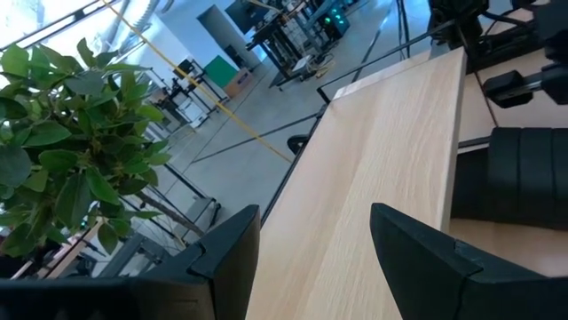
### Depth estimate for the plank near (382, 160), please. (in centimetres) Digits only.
28

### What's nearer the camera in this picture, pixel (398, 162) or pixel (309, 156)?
pixel (398, 162)

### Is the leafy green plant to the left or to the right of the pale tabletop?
The leafy green plant is to the left of the pale tabletop.

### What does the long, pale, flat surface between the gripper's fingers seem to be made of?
Light-coloured wood

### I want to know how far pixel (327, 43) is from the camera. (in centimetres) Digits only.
490

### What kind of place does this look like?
It looks like an indoor workshop or lab with a smooth grey floor and equipment in the background.

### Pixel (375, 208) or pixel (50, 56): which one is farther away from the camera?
pixel (50, 56)

